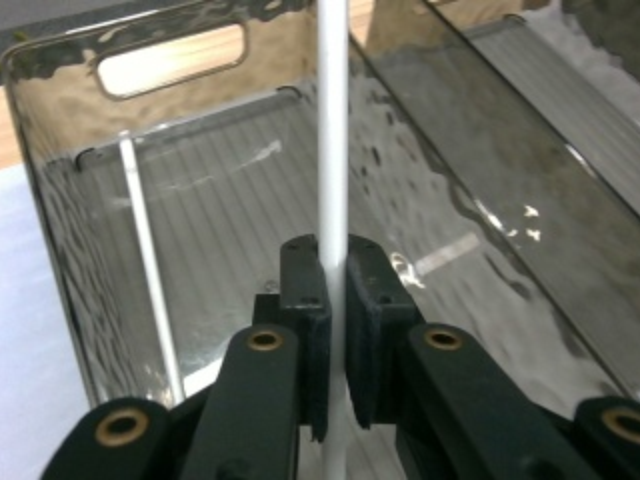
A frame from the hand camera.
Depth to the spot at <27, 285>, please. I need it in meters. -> 0.212 meters.
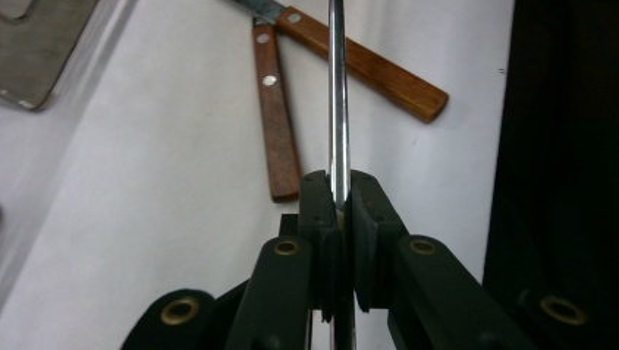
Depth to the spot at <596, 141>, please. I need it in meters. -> 0.192 meters.
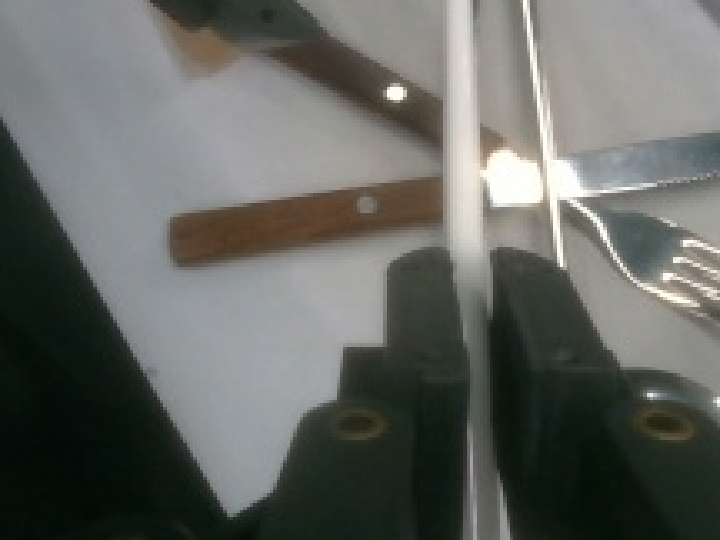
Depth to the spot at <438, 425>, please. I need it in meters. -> 0.077 meters.
